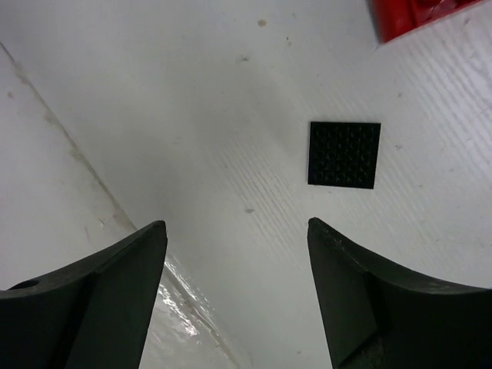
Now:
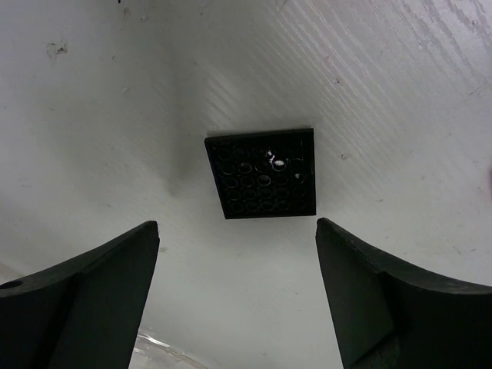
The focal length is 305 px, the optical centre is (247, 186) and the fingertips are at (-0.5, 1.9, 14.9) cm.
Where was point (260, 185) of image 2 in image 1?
[339, 160]
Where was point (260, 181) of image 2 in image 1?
[339, 156]
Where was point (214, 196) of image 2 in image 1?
[304, 166]
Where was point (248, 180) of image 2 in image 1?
[331, 155]
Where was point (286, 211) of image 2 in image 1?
[351, 184]
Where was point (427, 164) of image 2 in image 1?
[454, 160]
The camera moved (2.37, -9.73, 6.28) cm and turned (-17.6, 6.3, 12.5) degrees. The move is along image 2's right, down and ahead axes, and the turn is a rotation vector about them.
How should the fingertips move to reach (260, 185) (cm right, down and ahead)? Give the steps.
Same point in image 1: (339, 160)
Lens distortion: small
Without the rotation = (339, 160) rotated by (17.6, -6.3, -12.5) degrees = (291, 45)
Parallax in y = 45 - 185 = -140 px
Pixels from centre = 45 - 186 = -141 px
Depth = (focal length × move down - pixels from centre × move ahead) / parallax = (305 × (-9.73) - (-141) × 6.28) / (-140) = (-2967.65 - (-885.48)) / (-140) = -2082.17 / (-140) = 14.9 cm
Right of the camera = (x - centre x) × depth / focal length = (260 - 247) × 14.9 / 305 = 0.6 cm
Down from the camera = (y - centre y) × depth / focal length = (185 - 186) × 14.9 / 305 = 0.0 cm
From the fingertips = (right, down, depth) - fingertips = (0.6, 0.0, 14.9) - (-0.5, 1.9, 14.9) = (1.1, -1.9, 0.0) cm
Between the fingers? maybe
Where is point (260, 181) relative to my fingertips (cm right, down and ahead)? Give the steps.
Same point in image 1: (339, 156)
Lens distortion: small
Without the rotation = (339, 156) rotated by (17.6, -6.3, -12.5) degrees = (290, 40)
Parallax in y = 40 - 181 = -141 px
Pixels from centre = 40 - 186 = -146 px
Depth = (focal length × move down - pixels from centre × move ahead) / parallax = (305 × (-9.73) - (-146) × 6.28) / (-141) = (-2967.65 - (-916.88)) / (-141) = -2050.77 / (-141) = 14.5 cm
Right of the camera = (x - centre x) × depth / focal length = (260 - 247) × 14.5 / 305 = 0.6 cm
Down from the camera = (y - centre y) × depth / focal length = (181 - 186) × 14.5 / 305 = -0.2 cm
From the fingertips = (right, down, depth) - fingertips = (0.6, -0.2, 14.5) - (-0.5, 1.9, 14.9) = (1.1, -2.1, -0.4) cm
Between the fingers? maybe
